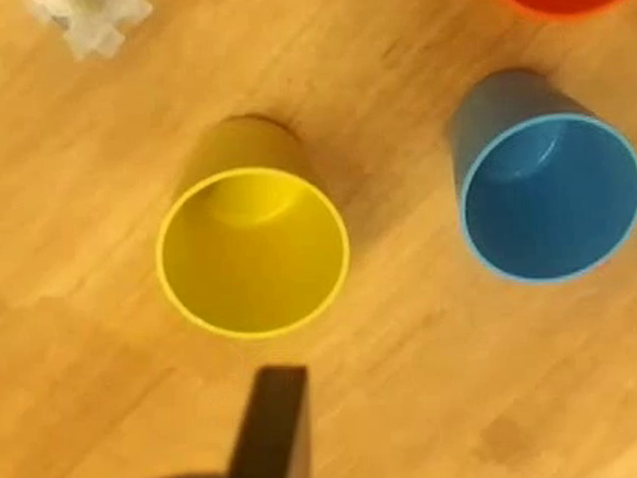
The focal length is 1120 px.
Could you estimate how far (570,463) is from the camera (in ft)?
2.06

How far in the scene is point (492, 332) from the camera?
1.913ft

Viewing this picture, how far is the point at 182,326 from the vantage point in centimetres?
56.6

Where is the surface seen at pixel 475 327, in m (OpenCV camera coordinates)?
(0.083, 0.046, 0.580)

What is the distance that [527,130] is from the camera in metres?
0.53

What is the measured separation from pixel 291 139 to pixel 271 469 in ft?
1.25

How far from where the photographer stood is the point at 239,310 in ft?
1.59

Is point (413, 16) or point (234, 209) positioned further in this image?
point (234, 209)

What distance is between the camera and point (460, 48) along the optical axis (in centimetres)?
51.0

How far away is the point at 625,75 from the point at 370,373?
20.0cm

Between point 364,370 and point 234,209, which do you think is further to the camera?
point 364,370

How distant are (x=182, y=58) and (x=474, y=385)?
0.23m

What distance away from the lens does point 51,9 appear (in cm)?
48.8

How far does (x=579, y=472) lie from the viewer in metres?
0.63

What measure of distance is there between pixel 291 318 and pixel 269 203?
8.1cm

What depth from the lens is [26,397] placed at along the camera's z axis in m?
0.58

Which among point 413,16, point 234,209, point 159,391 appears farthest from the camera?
point 159,391

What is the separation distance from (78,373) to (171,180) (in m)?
0.12

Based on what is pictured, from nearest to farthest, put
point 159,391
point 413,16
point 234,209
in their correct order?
point 413,16 → point 234,209 → point 159,391

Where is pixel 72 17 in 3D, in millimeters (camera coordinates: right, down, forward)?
(-104, -94, 491)

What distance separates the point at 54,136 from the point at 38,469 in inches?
7.50

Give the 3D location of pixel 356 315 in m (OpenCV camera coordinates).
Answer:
(0.020, 0.039, 0.572)
